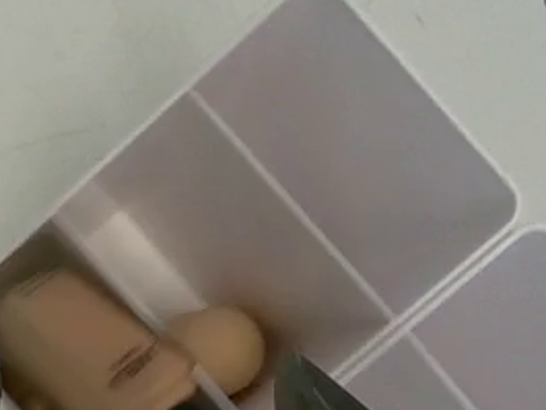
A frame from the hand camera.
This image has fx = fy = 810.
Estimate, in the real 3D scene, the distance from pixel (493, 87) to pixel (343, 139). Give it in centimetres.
19.1 centimetres
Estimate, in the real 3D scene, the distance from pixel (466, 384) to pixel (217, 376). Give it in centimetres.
9.6 centimetres
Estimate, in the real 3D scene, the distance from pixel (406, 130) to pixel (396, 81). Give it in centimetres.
1.6 centimetres
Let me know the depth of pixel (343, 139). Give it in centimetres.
26.6 centimetres
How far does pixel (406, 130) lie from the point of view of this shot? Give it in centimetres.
24.8 centimetres
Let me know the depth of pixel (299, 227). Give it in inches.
9.1 inches
